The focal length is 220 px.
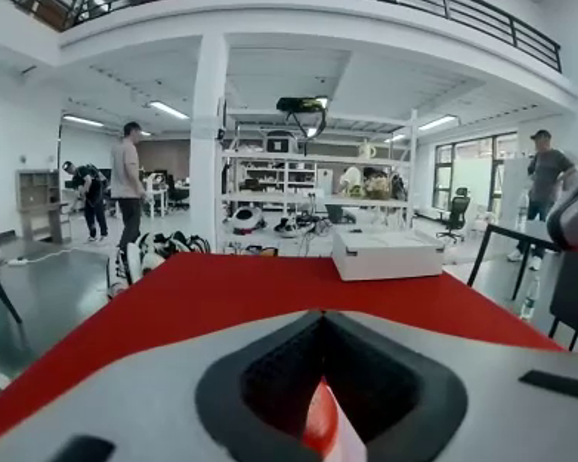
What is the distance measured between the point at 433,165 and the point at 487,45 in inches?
154.67

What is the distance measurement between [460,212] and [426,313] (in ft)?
16.09

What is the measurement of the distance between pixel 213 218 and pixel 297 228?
834mm

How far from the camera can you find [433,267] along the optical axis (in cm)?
45.1

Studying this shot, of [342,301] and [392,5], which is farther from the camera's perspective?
[392,5]

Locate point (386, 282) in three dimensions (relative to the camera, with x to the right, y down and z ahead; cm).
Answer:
(20.8, 11.5, 45.3)

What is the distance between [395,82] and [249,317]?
13.096ft

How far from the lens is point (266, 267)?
540mm

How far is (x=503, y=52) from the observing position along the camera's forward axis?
1.43 metres

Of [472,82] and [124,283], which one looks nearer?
[124,283]

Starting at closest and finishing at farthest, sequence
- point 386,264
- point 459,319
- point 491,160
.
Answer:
point 459,319, point 386,264, point 491,160

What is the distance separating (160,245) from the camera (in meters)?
1.84

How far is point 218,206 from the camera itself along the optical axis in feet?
7.38

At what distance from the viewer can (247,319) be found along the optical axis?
1.128 ft

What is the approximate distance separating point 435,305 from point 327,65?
3447mm

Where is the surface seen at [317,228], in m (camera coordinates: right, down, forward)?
(0.296, -0.021, 2.364)

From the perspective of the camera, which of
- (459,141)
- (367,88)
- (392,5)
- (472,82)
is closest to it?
(392,5)

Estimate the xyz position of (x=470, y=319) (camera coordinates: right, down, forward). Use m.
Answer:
(0.293, 0.157, 0.292)

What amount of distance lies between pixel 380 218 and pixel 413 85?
237.6cm

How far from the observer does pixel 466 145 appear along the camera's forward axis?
447.5 cm

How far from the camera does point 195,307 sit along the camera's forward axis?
36.5 cm

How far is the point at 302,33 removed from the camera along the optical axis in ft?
5.38

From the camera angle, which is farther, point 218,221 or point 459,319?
point 218,221
